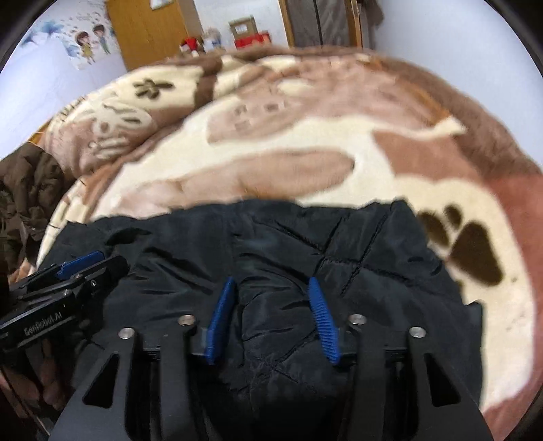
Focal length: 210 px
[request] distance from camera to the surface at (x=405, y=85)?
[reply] 35 cm.
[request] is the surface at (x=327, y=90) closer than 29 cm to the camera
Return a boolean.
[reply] False
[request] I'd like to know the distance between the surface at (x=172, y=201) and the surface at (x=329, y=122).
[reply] 28 cm.
